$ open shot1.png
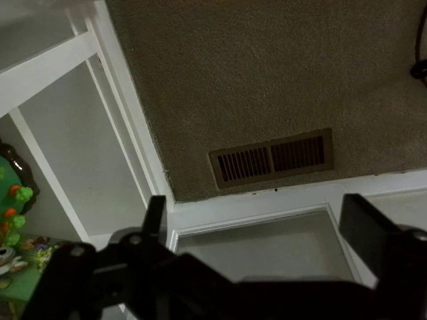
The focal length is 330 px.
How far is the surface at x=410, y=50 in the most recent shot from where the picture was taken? roughly 763 millimetres
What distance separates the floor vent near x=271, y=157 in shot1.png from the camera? roughly 926 millimetres
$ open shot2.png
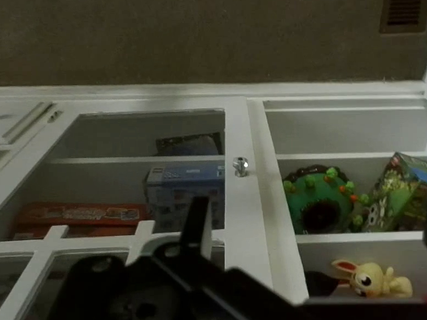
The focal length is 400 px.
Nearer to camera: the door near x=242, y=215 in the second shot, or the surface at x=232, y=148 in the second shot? the door near x=242, y=215 in the second shot
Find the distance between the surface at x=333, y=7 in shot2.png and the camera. roughly 1092 millimetres
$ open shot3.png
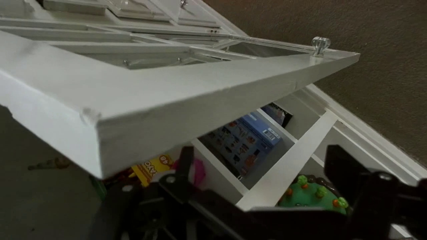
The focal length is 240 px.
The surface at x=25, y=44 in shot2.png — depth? roughly 1188 millimetres
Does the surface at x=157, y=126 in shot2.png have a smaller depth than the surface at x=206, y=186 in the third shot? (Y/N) N
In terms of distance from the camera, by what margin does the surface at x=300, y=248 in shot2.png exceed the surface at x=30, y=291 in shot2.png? roughly 111 millimetres
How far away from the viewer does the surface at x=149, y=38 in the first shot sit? roughly 770 millimetres
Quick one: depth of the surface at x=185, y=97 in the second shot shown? roughly 1160 millimetres
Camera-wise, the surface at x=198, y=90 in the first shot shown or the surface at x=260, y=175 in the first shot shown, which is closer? the surface at x=198, y=90 in the first shot shown
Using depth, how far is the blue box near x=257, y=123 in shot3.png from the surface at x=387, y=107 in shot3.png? roughly 522 millimetres
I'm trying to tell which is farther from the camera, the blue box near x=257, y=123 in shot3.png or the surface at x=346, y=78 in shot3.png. the surface at x=346, y=78 in shot3.png
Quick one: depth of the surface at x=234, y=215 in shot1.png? roughly 828 millimetres
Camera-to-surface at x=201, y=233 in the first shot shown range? roughly 838 millimetres
